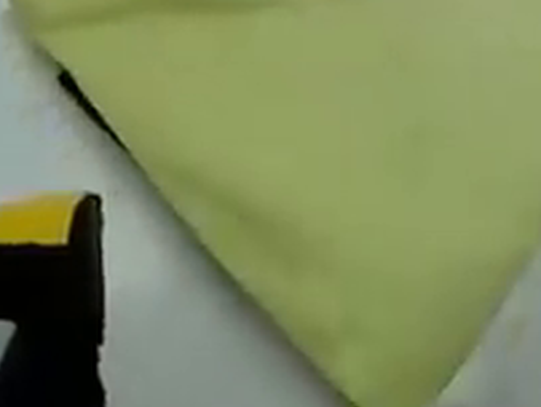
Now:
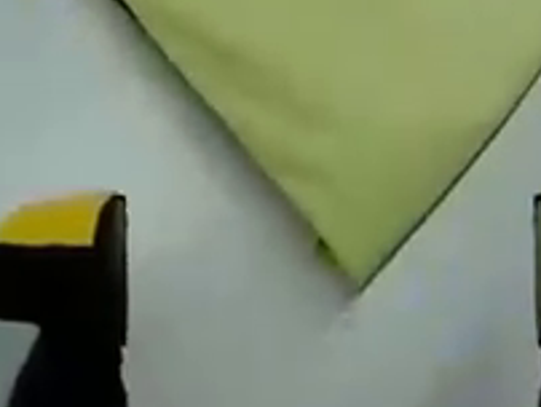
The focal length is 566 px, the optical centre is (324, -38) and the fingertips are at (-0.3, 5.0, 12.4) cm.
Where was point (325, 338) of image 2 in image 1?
out of view
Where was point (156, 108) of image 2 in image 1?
[166, 255]
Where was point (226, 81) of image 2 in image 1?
[246, 245]
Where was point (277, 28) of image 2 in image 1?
[298, 167]
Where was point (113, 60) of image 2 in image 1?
[114, 199]
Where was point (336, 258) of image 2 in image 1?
out of view
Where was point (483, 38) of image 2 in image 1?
[517, 148]
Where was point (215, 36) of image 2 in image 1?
[232, 190]
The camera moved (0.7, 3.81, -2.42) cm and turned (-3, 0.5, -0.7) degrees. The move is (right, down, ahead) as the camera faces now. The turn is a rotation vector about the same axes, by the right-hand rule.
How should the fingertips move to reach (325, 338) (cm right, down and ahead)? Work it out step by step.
In image 1: out of view, so can't triangulate
Estimated depth ~ 13.6 cm
Right of the camera ~ 0.0 cm
Down from the camera ~ 10.8 cm
From the fingertips = (right, down, depth) - fingertips = (0.0, 10.8, 13.6) - (-0.3, 5.0, 12.4) = (0.3, 5.8, 1.2) cm
Would the fingertips close on that exact spot? no
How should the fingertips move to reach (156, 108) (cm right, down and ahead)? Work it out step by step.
In image 1: (166, 255)
Lens distortion: too large to triangulate
Estimated depth ~ 17.6 cm
Right of the camera ~ -5.5 cm
Down from the camera ~ 4.8 cm
From the fingertips = (right, down, depth) - fingertips = (-5.5, 4.8, 17.6) - (-0.3, 5.0, 12.4) = (-5.2, -0.2, 5.2) cm
Would the fingertips close on that exact spot? no
